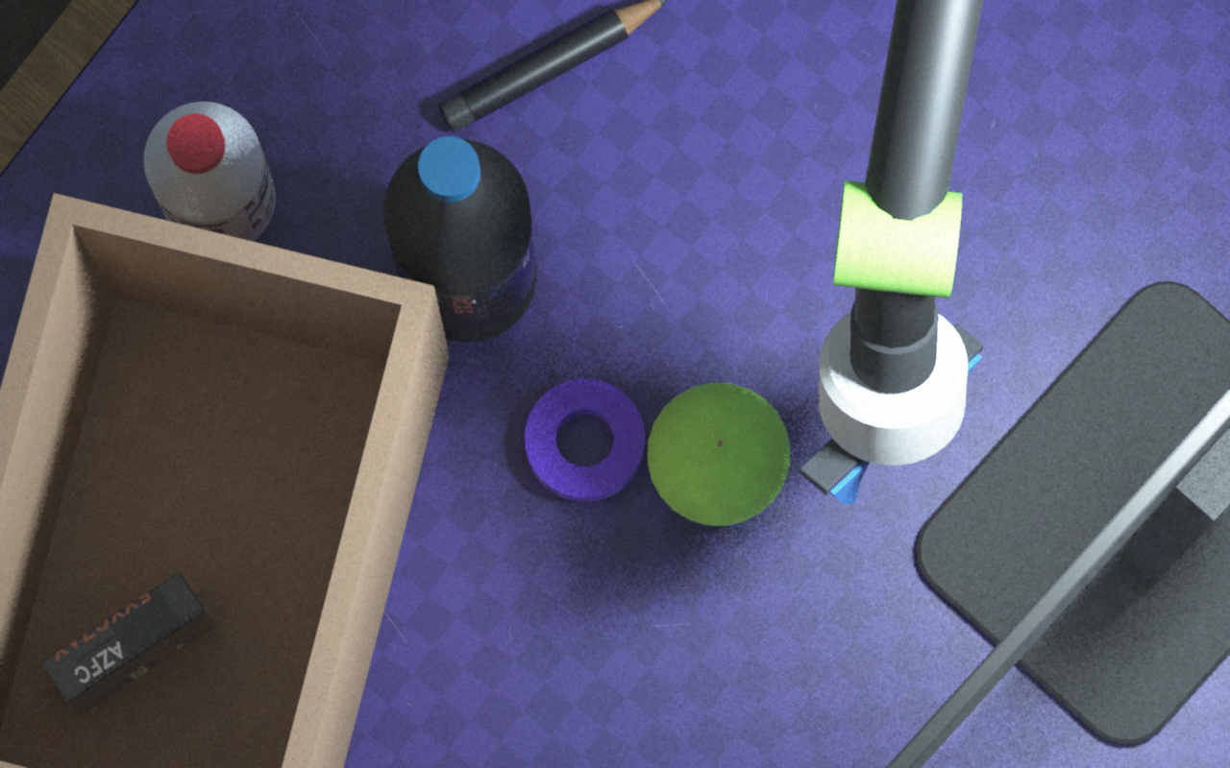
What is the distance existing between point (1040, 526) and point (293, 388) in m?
0.42

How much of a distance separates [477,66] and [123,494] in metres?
0.31

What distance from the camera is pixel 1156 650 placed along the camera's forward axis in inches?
105.27

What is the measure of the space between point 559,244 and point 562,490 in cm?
14.2

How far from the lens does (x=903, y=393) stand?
96.36 inches

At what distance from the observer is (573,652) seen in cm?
268.5

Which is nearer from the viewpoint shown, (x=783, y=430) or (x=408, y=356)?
(x=408, y=356)

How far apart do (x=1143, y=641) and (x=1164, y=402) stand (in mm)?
133

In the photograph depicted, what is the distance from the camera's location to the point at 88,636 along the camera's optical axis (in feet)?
8.56

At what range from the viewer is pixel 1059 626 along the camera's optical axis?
267.6cm

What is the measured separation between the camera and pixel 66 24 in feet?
11.92

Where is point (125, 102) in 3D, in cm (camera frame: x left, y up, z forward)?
(27.3, 15.7, 273.3)

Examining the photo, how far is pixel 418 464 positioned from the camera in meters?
2.68

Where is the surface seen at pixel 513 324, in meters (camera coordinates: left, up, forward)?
(0.056, 0.033, 2.712)

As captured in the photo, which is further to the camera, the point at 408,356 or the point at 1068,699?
the point at 1068,699

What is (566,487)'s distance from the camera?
2680 millimetres
